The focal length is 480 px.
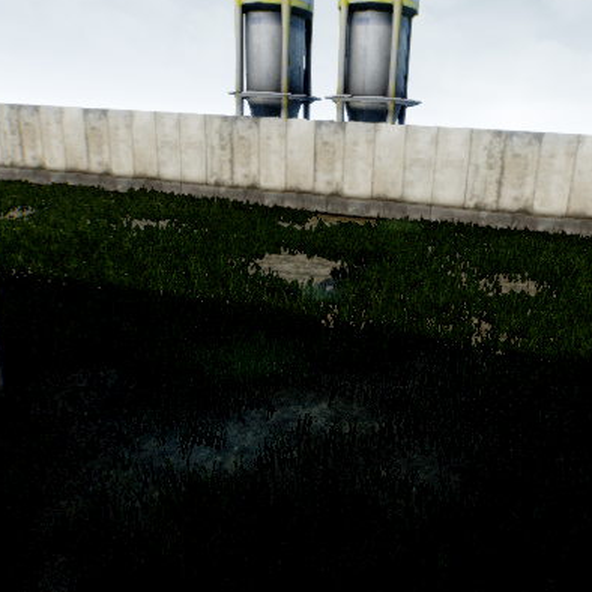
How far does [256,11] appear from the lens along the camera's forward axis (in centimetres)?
2418

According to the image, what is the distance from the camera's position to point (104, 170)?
23.1 metres

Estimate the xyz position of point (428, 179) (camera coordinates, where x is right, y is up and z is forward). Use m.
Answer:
(5.07, 4.47, 17.58)

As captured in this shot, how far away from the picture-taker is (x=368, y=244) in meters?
13.4

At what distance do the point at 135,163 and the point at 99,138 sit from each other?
6.76ft

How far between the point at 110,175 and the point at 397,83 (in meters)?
14.5

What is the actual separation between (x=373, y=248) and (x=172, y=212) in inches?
321

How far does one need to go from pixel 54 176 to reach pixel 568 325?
23701mm

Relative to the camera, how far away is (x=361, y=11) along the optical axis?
22202 millimetres

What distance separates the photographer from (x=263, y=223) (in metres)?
16.3

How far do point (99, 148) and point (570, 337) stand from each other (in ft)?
70.6

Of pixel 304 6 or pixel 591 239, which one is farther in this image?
pixel 304 6

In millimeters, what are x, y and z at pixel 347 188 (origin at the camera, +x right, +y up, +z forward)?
(2090, 4348, 18929)

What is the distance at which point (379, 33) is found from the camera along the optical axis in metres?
22.2

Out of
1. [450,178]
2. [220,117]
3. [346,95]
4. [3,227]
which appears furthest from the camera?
[346,95]

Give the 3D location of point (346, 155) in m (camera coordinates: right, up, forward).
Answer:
(1.99, 5.59, 18.53)

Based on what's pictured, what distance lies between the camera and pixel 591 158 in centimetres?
1518

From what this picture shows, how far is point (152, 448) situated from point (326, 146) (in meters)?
15.3

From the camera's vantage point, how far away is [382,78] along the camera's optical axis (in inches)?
903

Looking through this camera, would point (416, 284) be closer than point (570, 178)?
Yes

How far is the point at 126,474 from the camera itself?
211 inches

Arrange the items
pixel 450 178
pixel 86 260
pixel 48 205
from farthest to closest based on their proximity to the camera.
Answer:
pixel 48 205 > pixel 450 178 > pixel 86 260

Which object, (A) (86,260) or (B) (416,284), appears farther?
(A) (86,260)
